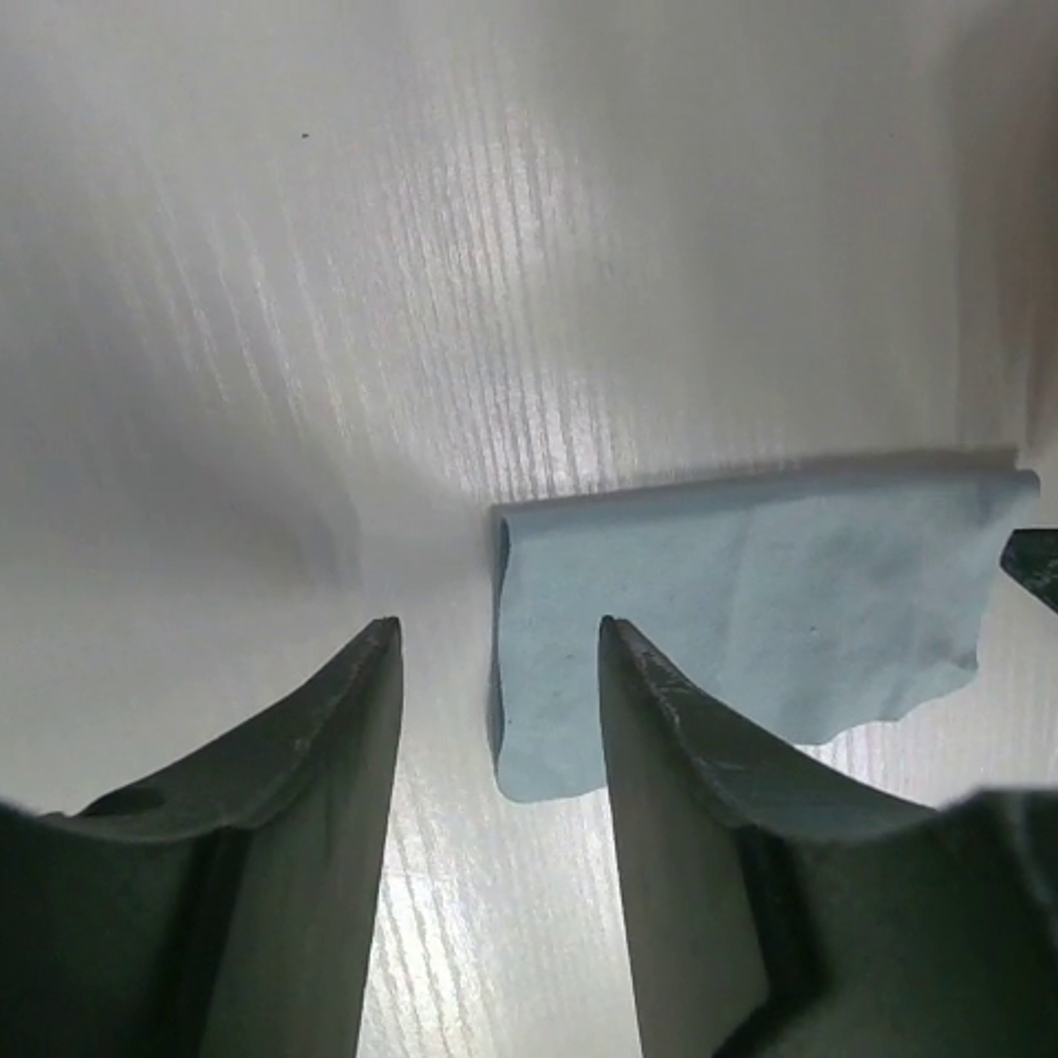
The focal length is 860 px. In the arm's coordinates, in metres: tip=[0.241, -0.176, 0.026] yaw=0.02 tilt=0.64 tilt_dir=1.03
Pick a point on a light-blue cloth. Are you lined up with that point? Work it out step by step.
Light-blue cloth: pixel (818, 600)
Where the gripper would land if lowered straight down: (462, 600)
Gap right in the picture ≈ 0.087 m
Gap up in the picture ≈ -0.015 m
Picture right, in the arm's axes = (cos(yaw), sin(yaw)) = (cos(0.02), sin(0.02)) = (1.000, 0.020)
Picture up, in the arm's axes = (-sin(yaw), cos(yaw)) = (-0.020, 1.000)
Move = gap right × picture right + gap up × picture up = 0.087 × (1.000, 0.020) + (-0.015) × (-0.020, 1.000) = (0.087, -0.013) m
Target = tip + move = (0.241, -0.176) + (0.087, -0.013) = (0.328, -0.189) m
Length of the move = √(0.087² + (-0.013)²) = 0.088 m
Lined up (within 0.02 m)? 0.088 ≥ 0.02, so no
